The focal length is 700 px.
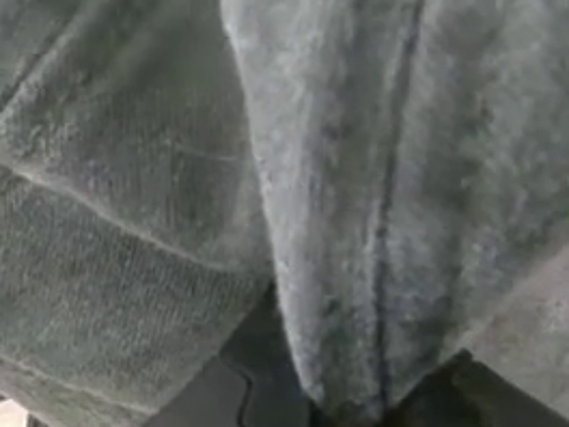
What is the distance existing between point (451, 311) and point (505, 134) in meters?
0.019

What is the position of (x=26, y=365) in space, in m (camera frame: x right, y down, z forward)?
(-0.042, 0.025, 0.112)

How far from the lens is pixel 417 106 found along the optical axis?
0.239ft

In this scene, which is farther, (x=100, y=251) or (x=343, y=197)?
(x=100, y=251)

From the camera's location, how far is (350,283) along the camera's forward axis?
0.249 ft

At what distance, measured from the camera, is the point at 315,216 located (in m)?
0.076

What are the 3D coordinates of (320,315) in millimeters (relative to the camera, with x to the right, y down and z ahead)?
(4, 11, 77)

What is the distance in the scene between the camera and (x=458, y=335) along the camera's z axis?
0.077 m

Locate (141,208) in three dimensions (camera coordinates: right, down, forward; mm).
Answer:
(-21, -1, 103)

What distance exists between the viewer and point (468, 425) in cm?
6.4

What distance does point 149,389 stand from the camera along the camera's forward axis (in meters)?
0.111

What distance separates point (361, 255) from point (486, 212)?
1.4 centimetres

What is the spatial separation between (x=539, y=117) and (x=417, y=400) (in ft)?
0.102

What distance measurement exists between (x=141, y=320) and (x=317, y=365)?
0.041 metres

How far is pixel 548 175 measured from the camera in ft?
0.241

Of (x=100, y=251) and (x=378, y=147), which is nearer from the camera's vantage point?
(x=378, y=147)

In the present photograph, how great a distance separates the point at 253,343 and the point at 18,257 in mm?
49

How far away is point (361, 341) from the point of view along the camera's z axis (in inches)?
3.00

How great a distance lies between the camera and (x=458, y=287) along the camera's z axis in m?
0.076

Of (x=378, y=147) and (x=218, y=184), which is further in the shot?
(x=218, y=184)
